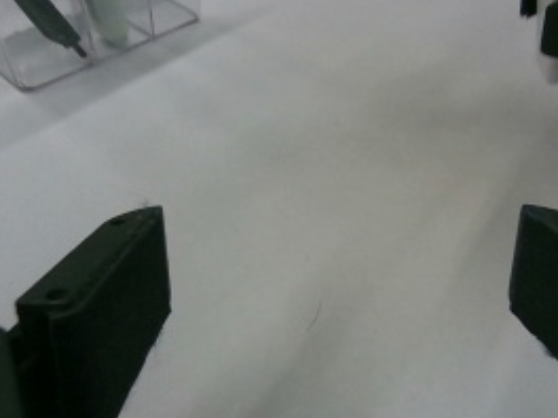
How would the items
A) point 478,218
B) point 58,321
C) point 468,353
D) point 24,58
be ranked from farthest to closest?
point 24,58
point 478,218
point 468,353
point 58,321

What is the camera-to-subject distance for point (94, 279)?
0.071 m

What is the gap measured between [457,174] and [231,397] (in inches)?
6.21

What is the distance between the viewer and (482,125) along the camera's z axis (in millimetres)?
263

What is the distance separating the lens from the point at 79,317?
0.064 metres

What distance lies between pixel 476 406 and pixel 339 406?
0.049 meters

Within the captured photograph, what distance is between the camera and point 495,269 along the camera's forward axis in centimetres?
19.8

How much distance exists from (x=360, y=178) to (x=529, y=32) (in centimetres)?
23.2

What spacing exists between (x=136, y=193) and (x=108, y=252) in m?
0.139

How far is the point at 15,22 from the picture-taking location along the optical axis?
0.223 m

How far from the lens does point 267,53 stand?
293 mm

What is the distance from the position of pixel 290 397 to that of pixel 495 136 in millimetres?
191

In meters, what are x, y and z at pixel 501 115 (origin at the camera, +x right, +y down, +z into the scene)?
(0.137, -0.058, 0.272)

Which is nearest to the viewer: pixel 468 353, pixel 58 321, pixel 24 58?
pixel 58 321

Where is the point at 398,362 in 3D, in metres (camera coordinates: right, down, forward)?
(0.044, 0.056, 0.168)

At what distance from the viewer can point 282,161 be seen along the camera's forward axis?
9.10 inches

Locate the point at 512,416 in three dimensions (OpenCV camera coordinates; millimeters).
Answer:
(82, 73, 157)

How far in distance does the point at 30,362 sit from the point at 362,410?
12.0cm

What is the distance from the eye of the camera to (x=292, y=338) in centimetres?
17.1

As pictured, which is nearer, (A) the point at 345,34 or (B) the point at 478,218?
(B) the point at 478,218

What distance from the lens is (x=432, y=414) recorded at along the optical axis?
15.6cm

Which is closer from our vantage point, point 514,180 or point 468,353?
point 468,353

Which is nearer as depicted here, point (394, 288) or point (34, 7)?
point (394, 288)
